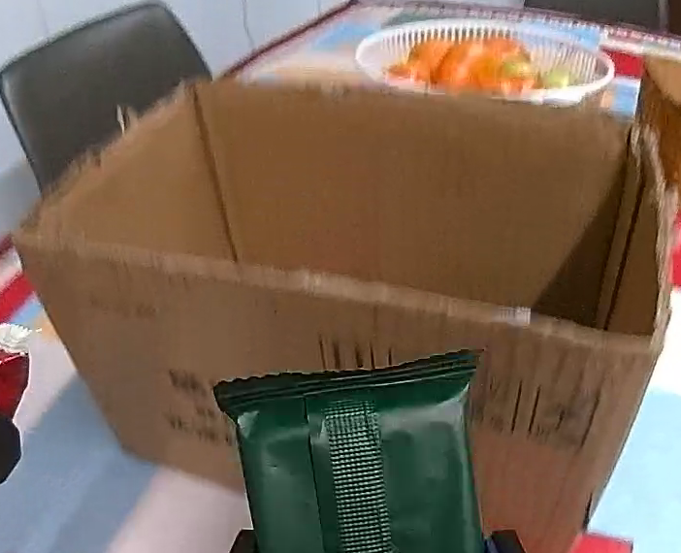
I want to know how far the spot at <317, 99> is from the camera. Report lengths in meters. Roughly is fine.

0.29

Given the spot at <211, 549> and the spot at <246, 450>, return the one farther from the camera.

spot at <211, 549>

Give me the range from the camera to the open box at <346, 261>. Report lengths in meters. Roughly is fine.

0.35

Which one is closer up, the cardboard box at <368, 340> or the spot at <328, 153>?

cardboard box at <368, 340>

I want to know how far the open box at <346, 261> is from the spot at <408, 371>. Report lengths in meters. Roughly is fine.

0.24

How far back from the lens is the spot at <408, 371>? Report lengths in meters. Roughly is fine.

0.11

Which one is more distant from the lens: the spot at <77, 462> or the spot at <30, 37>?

spot at <30, 37>

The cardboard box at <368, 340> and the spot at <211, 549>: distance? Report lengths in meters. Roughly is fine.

0.16

